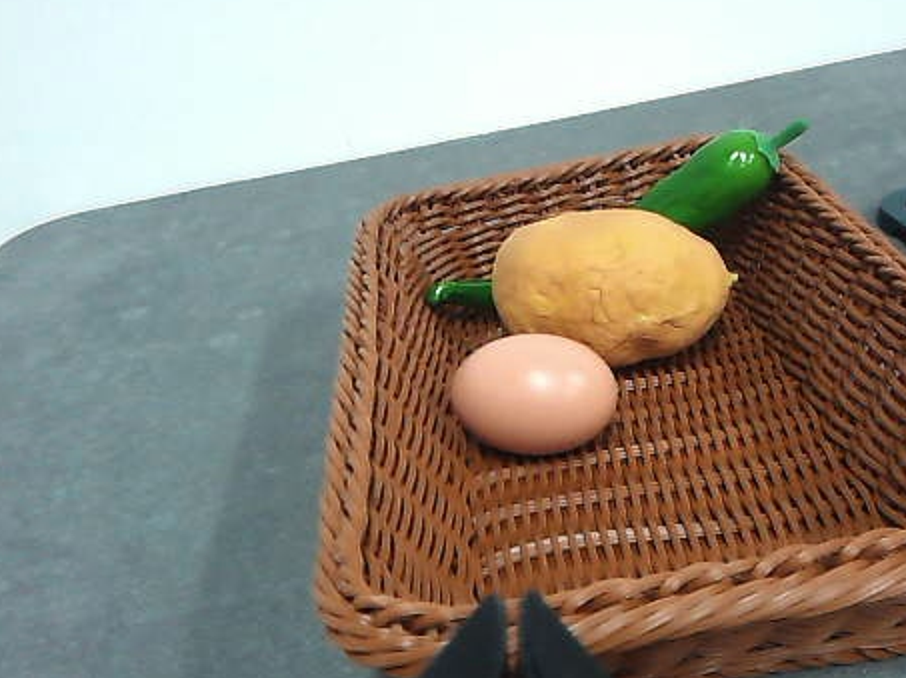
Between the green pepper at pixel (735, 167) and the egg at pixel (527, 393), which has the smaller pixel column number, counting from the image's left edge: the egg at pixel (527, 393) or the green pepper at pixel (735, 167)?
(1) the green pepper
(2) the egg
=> 2
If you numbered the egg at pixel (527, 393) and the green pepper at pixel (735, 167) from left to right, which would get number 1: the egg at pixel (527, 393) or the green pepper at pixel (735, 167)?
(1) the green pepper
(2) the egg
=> 2
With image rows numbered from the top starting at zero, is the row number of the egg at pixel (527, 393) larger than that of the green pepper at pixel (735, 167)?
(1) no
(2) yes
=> 2
